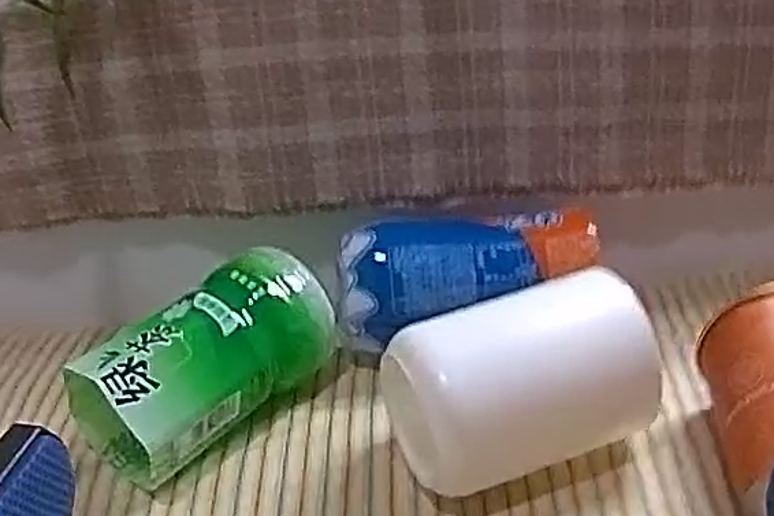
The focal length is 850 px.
For my lab report, what is the width of the green cup at (x=205, y=367)? Roughly is fine.

2 inches

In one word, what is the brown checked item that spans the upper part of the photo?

Fabric

Seen from the camera, which is farther off, the green cup at (x=205, y=367) or the blue-orange cup at (x=464, y=259)?

the blue-orange cup

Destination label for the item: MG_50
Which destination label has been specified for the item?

The specified destination label is MG_50.

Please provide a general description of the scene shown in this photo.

Several containers lie on their sides on a striped, light-coloured surface, including a green one, a white one and a blue and orange one. A brown checked fabric hangs behind them, and part of an orange object is visible at the right edge.

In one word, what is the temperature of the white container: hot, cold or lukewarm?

Unknown

